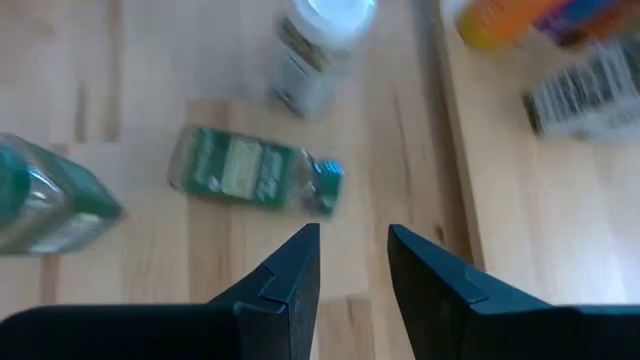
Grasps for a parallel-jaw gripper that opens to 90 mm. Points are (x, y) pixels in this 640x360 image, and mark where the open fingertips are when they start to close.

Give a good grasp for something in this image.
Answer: [[250, 226], [268, 138]]

